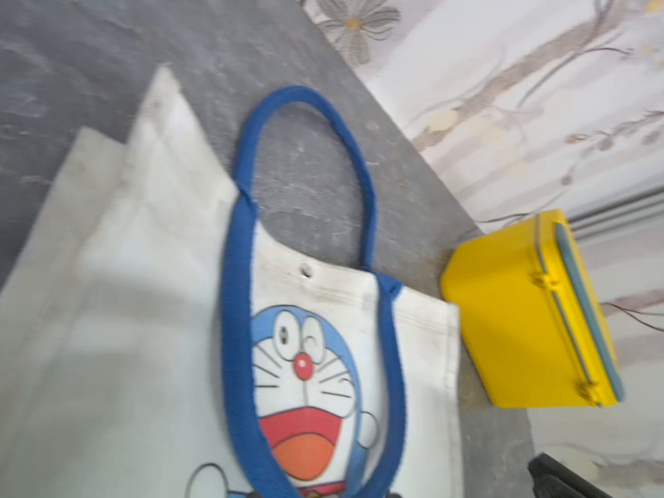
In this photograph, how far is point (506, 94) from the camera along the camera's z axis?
0.508 metres

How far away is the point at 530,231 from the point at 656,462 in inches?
17.13

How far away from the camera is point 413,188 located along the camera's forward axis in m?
0.458

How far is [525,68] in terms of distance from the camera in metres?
0.479

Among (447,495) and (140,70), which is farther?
(447,495)

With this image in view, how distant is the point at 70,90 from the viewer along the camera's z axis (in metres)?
0.160

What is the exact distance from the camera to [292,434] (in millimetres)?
197

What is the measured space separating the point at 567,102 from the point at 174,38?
0.532 meters

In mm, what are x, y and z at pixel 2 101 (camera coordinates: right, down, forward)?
(-135, -56, 140)

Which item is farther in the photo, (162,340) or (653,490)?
(653,490)

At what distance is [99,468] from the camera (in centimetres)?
12.8

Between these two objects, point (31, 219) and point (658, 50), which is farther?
point (658, 50)

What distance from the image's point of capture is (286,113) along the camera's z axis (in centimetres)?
28.1

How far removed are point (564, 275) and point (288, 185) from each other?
29.0 cm

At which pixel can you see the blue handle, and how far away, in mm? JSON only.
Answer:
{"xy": [234, 333], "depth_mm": 173}

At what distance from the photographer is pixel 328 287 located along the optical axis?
261 mm

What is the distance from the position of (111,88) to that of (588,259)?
2.669 feet

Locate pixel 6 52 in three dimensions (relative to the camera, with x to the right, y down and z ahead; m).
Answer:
(-0.137, -0.077, 0.145)
